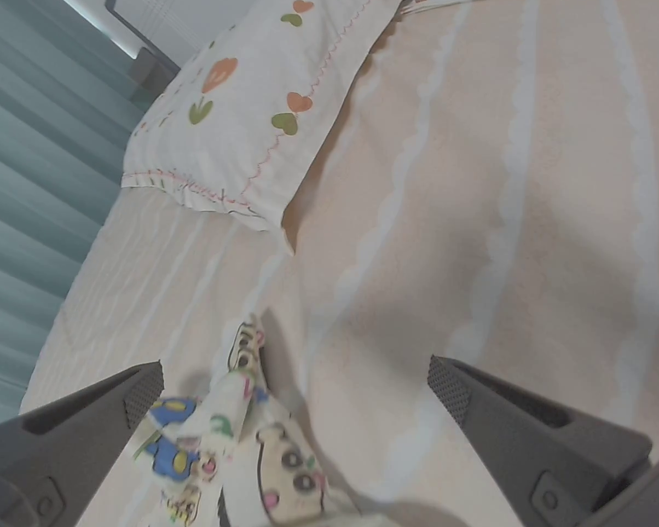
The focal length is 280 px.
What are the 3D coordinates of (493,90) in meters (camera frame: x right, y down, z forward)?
(0.125, -0.120, 0.171)

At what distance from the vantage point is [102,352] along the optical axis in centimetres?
35.2

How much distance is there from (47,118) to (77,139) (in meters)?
0.162

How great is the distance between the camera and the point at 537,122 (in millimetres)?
146

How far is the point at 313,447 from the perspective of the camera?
0.144m

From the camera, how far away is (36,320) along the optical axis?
87.1 centimetres

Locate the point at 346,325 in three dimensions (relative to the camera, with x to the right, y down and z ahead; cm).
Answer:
(1.0, 3.6, 16.6)

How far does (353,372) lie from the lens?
6.01 inches

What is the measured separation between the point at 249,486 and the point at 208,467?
0.064 meters

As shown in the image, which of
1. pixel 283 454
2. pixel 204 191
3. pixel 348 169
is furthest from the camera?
pixel 204 191

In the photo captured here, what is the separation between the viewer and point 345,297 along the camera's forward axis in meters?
0.174

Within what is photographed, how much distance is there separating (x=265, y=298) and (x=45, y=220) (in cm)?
129.0

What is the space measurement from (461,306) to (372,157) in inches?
5.11

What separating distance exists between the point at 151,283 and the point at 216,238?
0.454ft

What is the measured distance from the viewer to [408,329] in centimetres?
14.8

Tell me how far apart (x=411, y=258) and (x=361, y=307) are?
4.0 centimetres

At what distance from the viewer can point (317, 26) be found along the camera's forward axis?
0.738 feet

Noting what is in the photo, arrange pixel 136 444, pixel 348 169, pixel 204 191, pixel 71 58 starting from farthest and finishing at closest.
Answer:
pixel 71 58 → pixel 204 191 → pixel 348 169 → pixel 136 444

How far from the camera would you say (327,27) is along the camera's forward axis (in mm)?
230

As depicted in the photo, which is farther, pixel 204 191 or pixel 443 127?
pixel 204 191

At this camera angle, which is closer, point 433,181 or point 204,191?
point 433,181

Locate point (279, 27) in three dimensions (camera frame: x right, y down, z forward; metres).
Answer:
(-0.042, -0.230, 0.217)

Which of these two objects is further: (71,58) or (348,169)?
(71,58)
